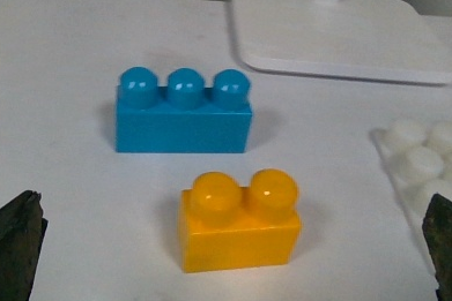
Does the blue three-stud brick fit in 0.037 m of space side to side? (Y/N)
N
Which of these is closer to the viewer: the yellow block or the blue three-stud brick?
yellow block
How long does the blue three-stud brick measure from end to end (metres)?
0.094
